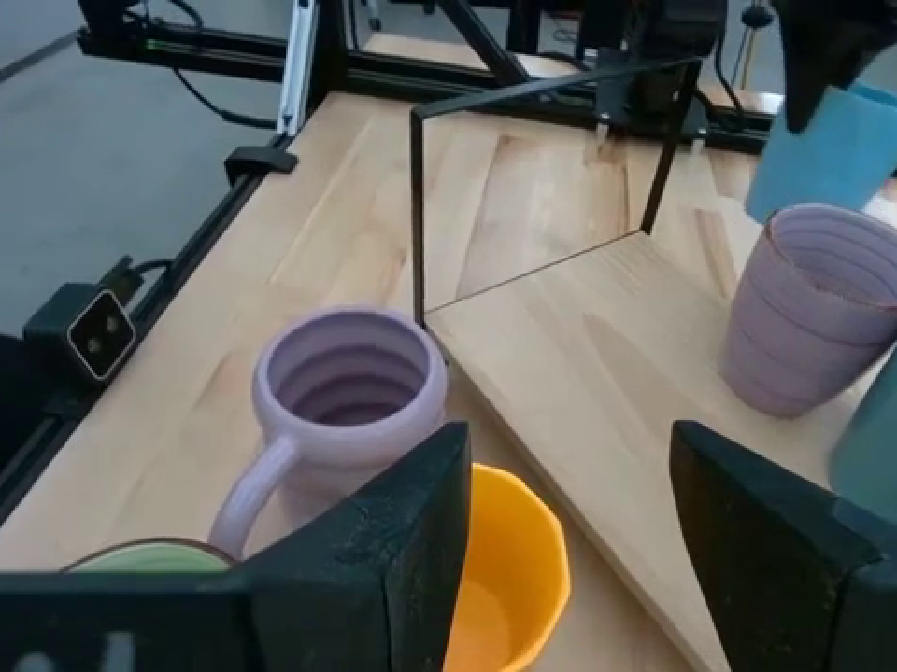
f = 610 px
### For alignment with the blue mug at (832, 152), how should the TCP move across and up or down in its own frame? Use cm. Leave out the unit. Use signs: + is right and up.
[+18.6, +3.3]

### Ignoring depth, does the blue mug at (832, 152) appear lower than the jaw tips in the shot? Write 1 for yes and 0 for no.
0

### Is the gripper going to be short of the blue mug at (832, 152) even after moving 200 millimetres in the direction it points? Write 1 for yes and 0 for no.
1

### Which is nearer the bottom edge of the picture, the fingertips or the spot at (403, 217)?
the fingertips

